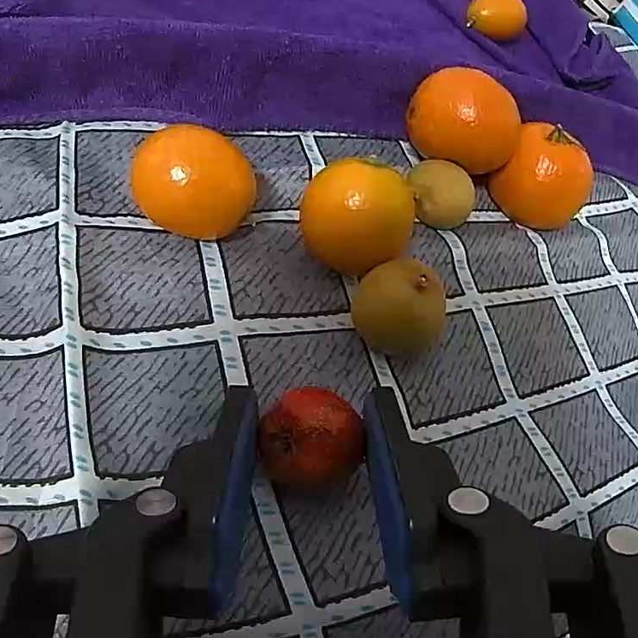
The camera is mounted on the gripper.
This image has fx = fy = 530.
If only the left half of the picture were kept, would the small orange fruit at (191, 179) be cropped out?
No
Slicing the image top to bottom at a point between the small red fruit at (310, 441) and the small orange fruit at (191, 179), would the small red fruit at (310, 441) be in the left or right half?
Right
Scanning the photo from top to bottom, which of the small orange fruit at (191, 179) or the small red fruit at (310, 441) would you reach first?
The small orange fruit
